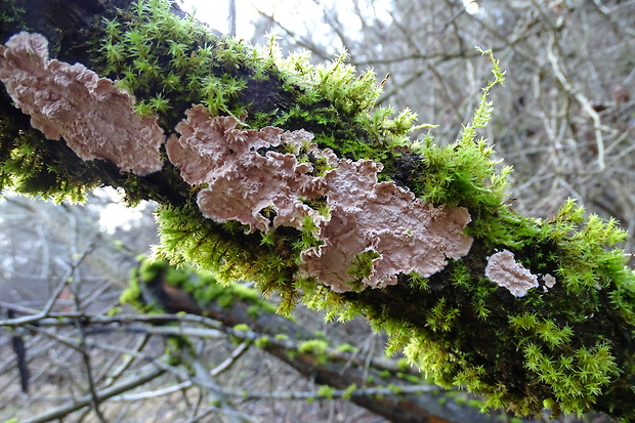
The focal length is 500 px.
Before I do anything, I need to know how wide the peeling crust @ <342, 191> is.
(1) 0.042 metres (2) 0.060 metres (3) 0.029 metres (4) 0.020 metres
1

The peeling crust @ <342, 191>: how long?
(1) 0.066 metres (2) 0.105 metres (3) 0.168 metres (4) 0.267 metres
2

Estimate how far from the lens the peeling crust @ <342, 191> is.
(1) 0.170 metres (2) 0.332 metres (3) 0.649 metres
1

